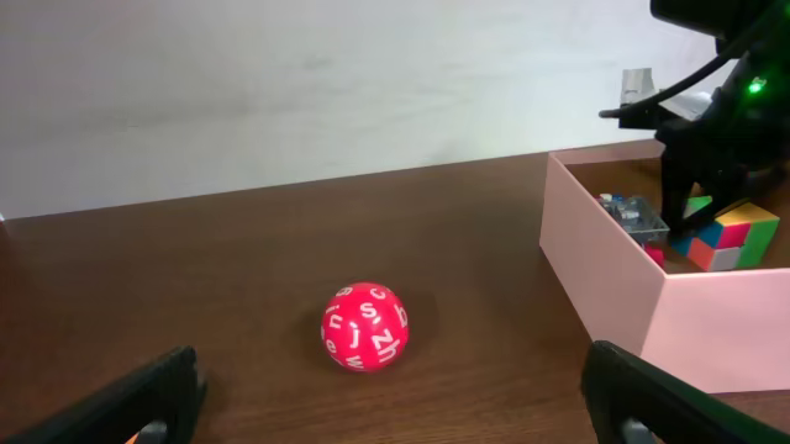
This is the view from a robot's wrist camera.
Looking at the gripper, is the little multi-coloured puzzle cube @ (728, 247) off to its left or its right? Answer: right
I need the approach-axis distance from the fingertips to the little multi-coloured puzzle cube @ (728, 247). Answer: 235 mm
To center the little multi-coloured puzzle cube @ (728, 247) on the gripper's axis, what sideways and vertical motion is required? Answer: right: 293 mm / down: 101 mm
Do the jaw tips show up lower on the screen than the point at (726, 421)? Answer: no
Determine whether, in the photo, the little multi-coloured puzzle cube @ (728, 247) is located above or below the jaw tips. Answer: above
